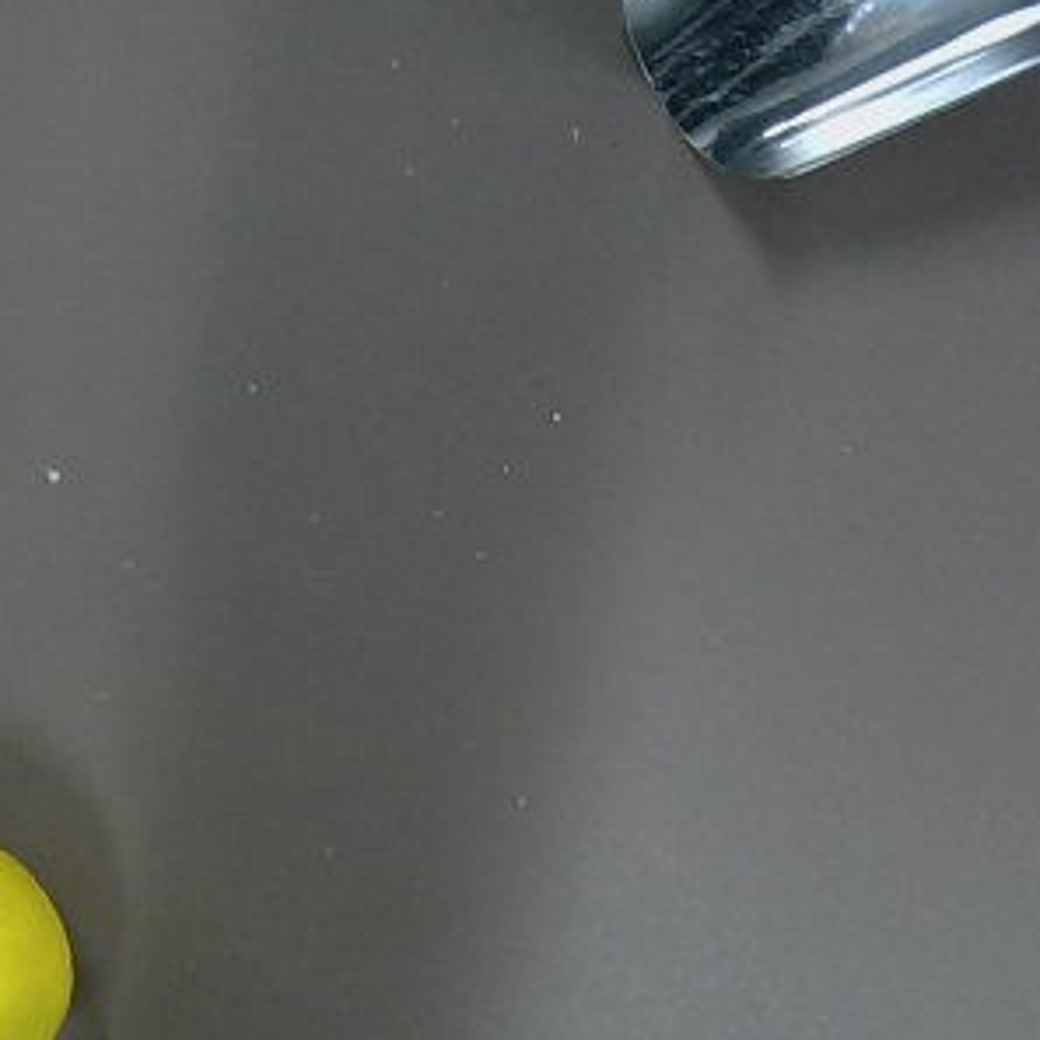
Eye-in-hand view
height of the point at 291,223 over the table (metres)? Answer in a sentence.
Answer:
It's 0.000 meters up.
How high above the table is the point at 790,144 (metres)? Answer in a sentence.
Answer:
Its height is 0.026 meters.
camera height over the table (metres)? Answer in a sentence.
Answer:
The camera is at 0.356 meters.
